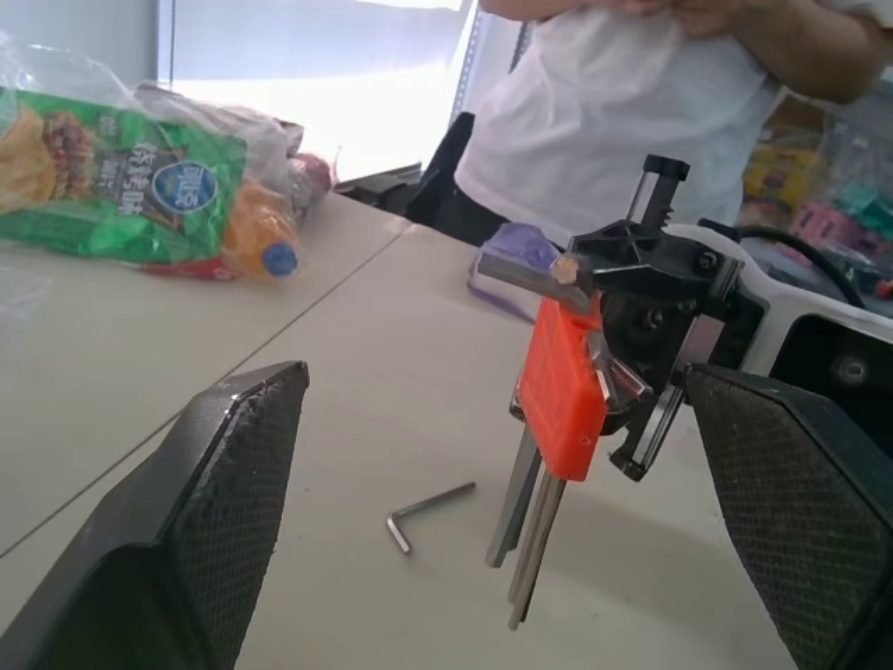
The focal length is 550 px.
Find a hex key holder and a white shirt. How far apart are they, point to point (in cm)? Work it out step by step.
Hex key holder: pixel (395, 517), depth ≈ 30.4 cm
White shirt: pixel (609, 90), depth ≈ 68.7 cm
Offset in the image plane ≈ 47.5 cm
Depth offset = 68.7 - 30.4 = 38.3 cm
Total distance = √(offset in the image plane² + depth offset²) = √(47.5² + 38.3²) = 61.0 cm
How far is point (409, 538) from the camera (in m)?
0.30
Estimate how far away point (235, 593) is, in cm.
6.9
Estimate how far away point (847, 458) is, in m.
0.07
